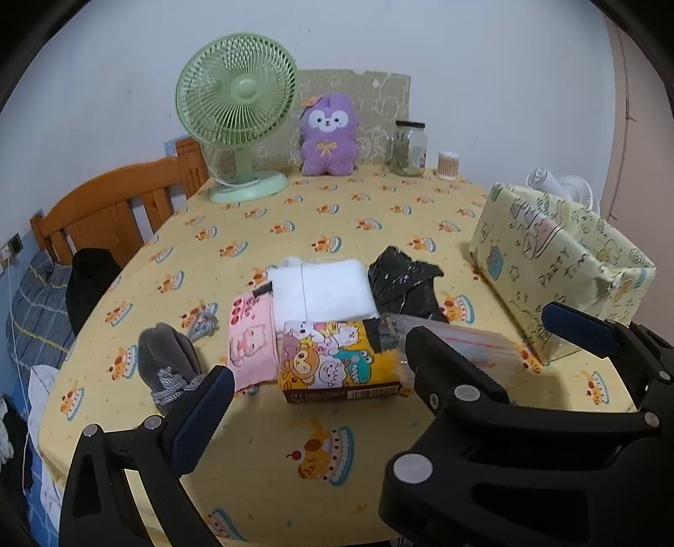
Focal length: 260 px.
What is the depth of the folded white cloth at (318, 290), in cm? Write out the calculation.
True size ≈ 7.9 cm
Edge pixels: (273, 296), (369, 284)
Size in pixels = √((369 - 273)² + (296 - 284)²) = 97 px
Distance from the camera = focal length × true size / size in pixels = 260 × 7.9 / 97 = 21.2 cm
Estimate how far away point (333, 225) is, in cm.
35.0
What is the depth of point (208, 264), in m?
0.281
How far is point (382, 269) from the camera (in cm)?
21.7
